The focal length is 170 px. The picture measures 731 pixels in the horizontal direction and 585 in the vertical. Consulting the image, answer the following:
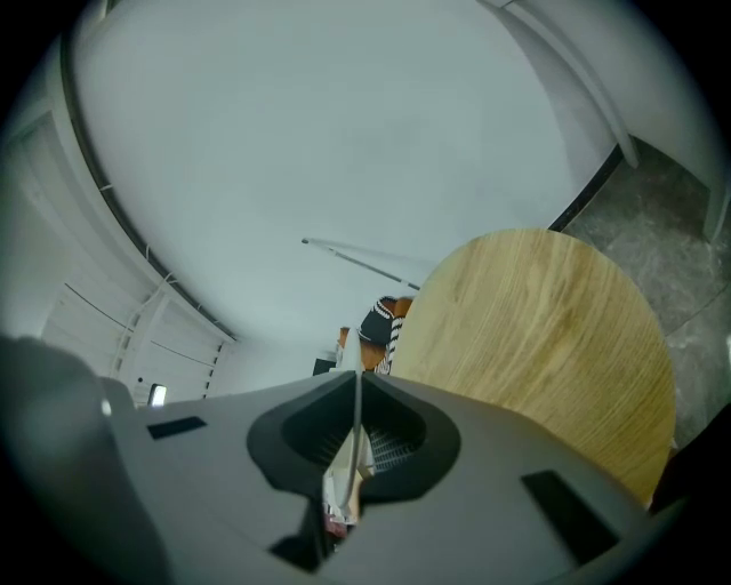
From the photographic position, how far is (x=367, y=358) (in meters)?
1.604

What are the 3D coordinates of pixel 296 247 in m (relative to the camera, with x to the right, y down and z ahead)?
(-0.341, -0.209, 0.826)

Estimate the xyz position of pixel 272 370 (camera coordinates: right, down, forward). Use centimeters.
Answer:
(-157.8, 141.2, 261.2)

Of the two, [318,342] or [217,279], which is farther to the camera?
[318,342]

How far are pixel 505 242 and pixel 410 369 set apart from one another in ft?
1.152

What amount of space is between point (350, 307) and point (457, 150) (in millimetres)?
1141

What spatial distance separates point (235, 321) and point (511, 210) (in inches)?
114.30

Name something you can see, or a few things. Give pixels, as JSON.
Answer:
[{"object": "table", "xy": [538, 330]}]

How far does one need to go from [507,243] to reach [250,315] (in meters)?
2.181

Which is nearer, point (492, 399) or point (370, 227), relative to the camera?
point (492, 399)

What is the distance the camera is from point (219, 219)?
689mm

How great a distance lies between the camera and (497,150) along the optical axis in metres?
0.367

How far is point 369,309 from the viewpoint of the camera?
4.246 feet

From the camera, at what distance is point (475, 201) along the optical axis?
53.0cm

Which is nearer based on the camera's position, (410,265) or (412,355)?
(412,355)

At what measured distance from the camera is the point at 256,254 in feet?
2.917

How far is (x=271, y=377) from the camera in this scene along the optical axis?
2.563m

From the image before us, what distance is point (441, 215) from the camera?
604 millimetres
